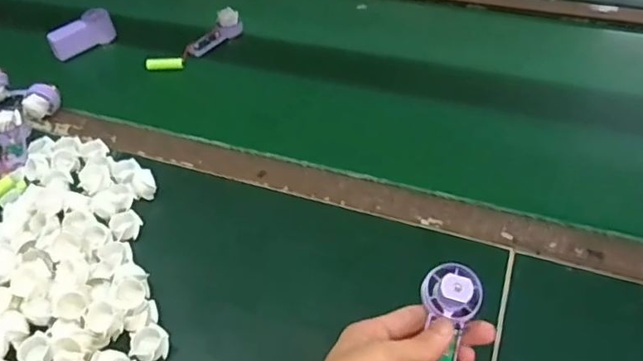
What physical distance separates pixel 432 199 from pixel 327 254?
0.393 ft

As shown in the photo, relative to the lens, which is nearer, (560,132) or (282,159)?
(282,159)

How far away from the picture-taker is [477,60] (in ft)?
2.651

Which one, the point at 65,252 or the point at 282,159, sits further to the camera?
the point at 282,159

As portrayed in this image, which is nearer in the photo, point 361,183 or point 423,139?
point 361,183

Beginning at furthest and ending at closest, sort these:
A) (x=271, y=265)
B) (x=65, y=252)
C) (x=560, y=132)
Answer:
1. (x=560, y=132)
2. (x=271, y=265)
3. (x=65, y=252)

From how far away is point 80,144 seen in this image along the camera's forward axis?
2.063 ft

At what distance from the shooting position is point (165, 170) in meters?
0.586

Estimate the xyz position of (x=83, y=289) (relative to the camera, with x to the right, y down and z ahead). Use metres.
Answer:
(-0.201, 0.092, 0.474)

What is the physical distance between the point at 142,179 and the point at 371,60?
0.399 meters

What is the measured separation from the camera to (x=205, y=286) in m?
0.570

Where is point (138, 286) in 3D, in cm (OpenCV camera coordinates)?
(-15.6, 9.0, 48.2)

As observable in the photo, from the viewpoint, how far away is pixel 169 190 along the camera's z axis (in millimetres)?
588

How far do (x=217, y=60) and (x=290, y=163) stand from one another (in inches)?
10.17

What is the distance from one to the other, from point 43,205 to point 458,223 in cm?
40.6

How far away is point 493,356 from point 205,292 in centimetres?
27.9

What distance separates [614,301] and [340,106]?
1.483 feet

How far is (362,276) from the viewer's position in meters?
0.541

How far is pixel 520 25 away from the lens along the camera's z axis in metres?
0.813

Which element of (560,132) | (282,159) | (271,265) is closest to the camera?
(271,265)

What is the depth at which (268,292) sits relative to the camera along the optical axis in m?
0.562

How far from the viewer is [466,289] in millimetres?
380

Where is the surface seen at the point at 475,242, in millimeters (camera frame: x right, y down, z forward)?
(143, 57, 531)
